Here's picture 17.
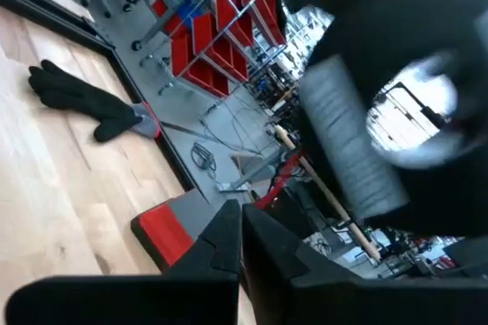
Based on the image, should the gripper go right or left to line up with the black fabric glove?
left
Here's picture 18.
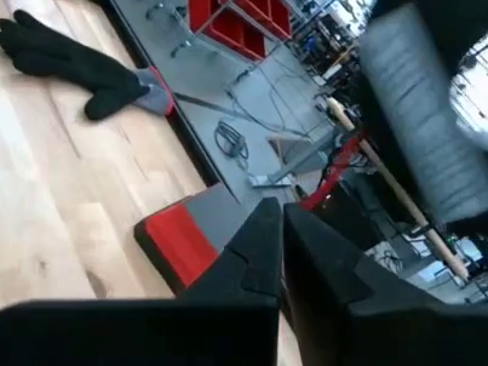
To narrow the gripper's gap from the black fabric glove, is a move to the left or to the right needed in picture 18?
left
